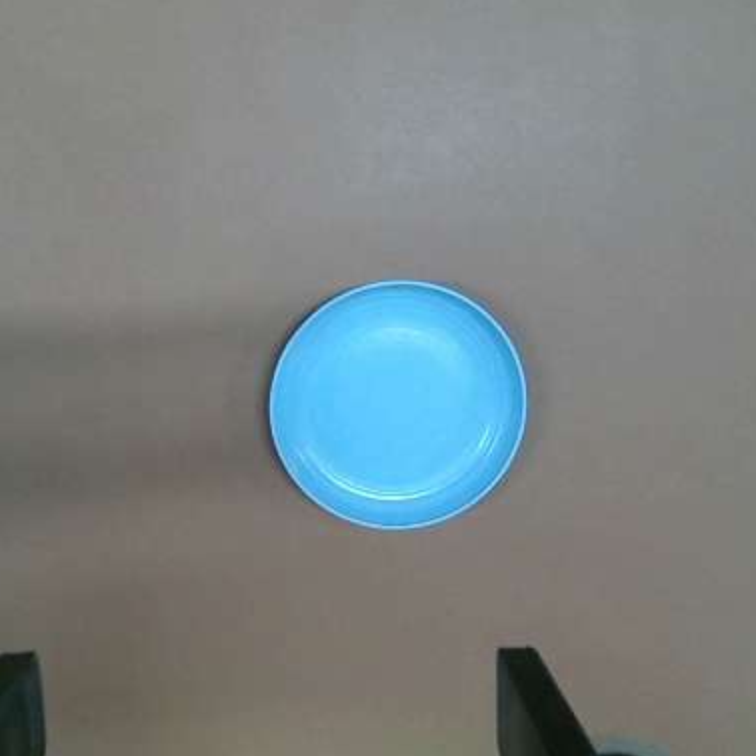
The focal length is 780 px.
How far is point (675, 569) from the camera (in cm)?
65.1
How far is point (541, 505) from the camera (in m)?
0.637
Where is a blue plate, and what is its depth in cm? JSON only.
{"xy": [401, 385], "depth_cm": 61.1}
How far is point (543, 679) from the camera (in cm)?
13.4
